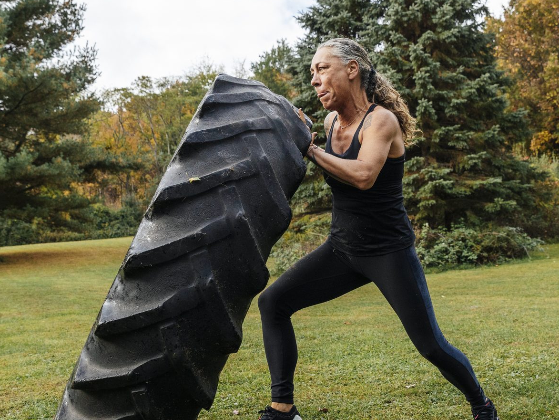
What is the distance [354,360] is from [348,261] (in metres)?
2.19

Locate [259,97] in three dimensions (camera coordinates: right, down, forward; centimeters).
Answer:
(-9, -53, 271)

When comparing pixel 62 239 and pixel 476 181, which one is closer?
pixel 476 181

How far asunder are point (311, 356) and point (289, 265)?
31.0 ft

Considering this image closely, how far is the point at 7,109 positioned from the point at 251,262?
19.7 m

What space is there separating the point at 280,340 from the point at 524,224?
16.7m

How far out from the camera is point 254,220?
95.3 inches

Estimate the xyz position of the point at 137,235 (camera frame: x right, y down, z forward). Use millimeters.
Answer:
(-627, 113, 2548)

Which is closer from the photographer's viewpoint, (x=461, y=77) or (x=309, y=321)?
(x=309, y=321)

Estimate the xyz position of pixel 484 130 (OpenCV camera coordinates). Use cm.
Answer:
(577, -224, 1556)

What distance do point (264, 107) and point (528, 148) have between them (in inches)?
1280

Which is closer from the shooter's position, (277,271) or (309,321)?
(309,321)

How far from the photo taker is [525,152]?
1005 inches

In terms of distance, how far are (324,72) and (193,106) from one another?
144 ft

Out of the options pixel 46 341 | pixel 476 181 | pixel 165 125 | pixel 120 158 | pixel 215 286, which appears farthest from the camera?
pixel 165 125

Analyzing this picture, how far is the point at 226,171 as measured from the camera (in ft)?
7.90

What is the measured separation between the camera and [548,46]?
3369 cm

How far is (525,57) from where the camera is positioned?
3419cm

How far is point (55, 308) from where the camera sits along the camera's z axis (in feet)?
33.9

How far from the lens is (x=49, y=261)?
20692mm

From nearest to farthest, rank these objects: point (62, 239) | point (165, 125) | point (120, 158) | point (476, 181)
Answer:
point (476, 181) → point (120, 158) → point (62, 239) → point (165, 125)

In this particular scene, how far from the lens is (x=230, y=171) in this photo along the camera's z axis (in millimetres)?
2410

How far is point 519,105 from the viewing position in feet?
107
